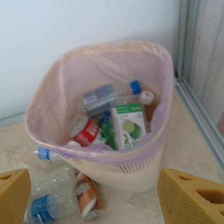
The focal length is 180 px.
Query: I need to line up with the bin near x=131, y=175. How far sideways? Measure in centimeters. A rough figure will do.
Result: 7 to the right
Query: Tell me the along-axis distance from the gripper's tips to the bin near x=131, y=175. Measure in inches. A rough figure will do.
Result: 7
